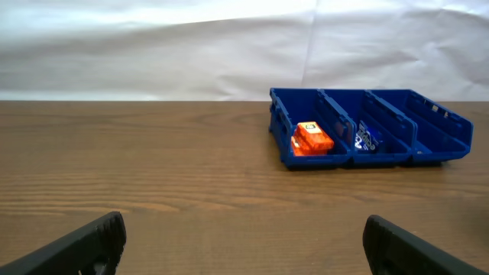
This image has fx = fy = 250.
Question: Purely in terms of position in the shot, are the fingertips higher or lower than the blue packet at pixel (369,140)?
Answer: lower

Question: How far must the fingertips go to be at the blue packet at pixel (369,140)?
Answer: 39.4 centimetres

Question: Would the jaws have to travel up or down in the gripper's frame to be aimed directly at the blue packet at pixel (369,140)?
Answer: down

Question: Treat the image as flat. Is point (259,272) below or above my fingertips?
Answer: below

